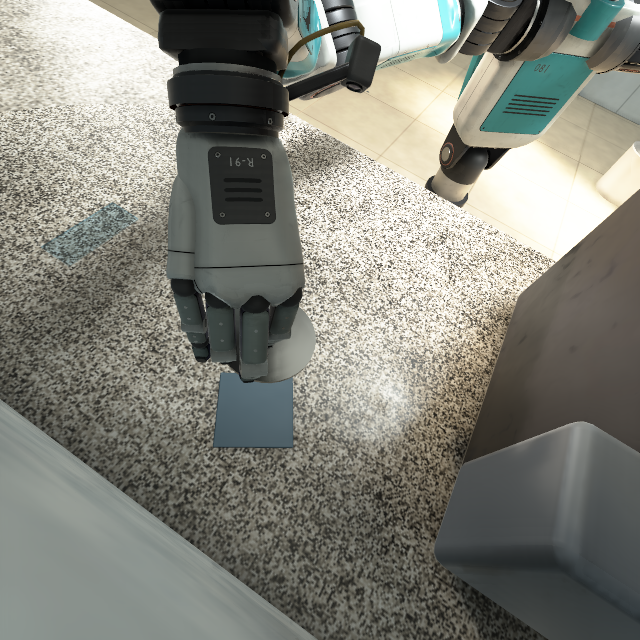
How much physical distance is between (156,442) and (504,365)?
44.2 centimetres

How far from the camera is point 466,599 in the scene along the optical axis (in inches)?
15.30

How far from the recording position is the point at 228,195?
0.200 metres

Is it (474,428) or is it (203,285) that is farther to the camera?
(474,428)

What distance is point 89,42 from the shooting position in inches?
30.37

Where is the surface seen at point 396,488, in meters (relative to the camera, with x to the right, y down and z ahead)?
(0.089, 0.196, 0.433)

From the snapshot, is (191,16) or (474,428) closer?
(191,16)

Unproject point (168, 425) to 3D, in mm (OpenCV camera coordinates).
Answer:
(-169, 118, 417)

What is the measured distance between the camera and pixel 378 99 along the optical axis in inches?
107.37

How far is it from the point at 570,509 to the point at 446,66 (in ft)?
13.151

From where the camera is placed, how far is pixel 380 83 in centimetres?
286.3

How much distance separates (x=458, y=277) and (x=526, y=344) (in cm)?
19.3

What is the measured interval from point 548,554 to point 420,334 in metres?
0.400

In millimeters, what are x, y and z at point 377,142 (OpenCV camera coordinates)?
(375, -1157, 2430)

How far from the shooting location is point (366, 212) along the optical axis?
67.4 cm

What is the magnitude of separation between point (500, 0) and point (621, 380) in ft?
1.973

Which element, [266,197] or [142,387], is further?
[142,387]

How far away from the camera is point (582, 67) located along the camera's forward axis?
2.306 ft

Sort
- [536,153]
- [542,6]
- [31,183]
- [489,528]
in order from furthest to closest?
[536,153] → [542,6] → [31,183] → [489,528]

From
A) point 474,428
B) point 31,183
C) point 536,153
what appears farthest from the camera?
point 536,153

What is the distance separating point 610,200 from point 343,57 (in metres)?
3.051

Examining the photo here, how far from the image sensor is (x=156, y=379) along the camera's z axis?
44.0cm

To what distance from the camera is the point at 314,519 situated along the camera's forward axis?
398 millimetres
